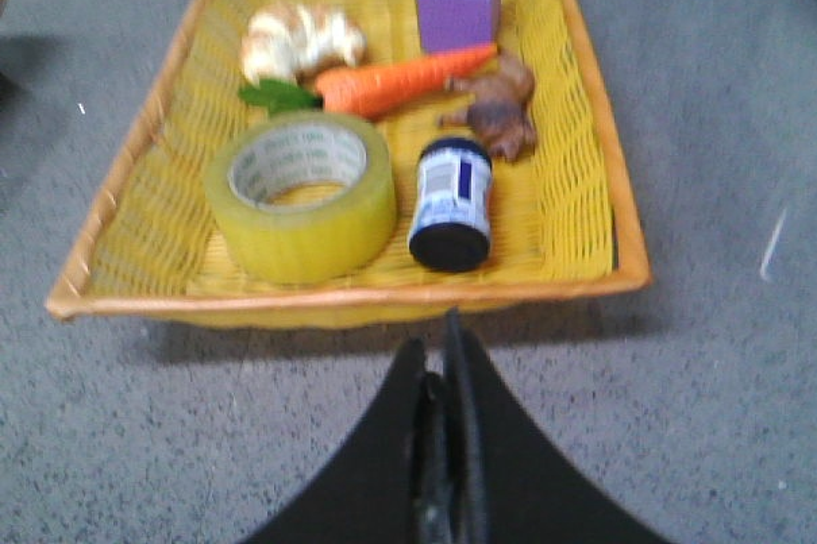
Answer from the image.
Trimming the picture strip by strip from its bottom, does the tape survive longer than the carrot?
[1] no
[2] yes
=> [1]
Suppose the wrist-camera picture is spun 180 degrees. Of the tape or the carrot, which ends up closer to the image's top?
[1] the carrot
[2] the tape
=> [2]
